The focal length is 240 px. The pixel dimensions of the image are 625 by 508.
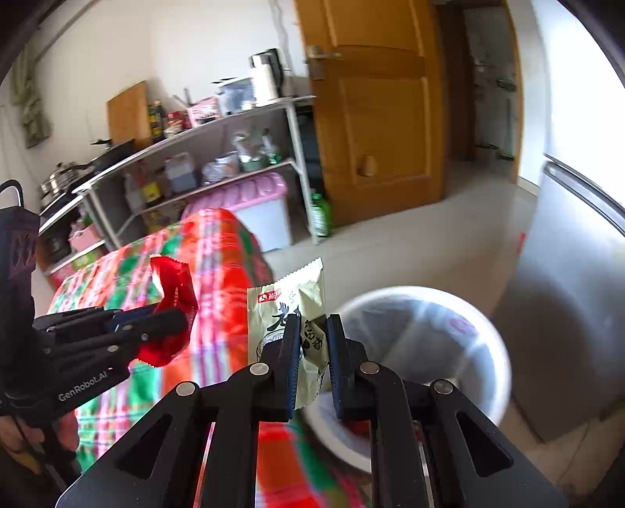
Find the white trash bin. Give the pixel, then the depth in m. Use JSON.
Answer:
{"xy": [488, 352], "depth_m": 0.223}

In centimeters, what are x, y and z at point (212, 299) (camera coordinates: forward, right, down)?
(29.2, -12.9, 4.8)

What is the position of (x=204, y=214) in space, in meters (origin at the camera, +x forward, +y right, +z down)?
(0.503, -0.244, -0.110)

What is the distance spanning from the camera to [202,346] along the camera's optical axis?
23.5 centimetres

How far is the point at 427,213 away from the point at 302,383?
1.475m

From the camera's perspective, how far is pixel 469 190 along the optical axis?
5.060 feet

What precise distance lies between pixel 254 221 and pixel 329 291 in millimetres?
487

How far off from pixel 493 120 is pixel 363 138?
2.585 meters

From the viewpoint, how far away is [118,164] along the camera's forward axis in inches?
27.76

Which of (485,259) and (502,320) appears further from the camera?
(485,259)

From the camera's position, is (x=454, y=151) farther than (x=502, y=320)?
Yes

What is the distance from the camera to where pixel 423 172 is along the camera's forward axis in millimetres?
1266

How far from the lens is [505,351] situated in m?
0.201

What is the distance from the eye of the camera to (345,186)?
1.216 meters

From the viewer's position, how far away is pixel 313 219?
3.942 ft

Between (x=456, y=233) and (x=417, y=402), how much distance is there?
1365mm

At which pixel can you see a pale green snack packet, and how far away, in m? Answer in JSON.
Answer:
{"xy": [289, 305], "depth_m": 0.134}

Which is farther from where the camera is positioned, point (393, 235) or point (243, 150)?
point (393, 235)

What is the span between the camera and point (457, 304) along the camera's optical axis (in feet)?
0.912
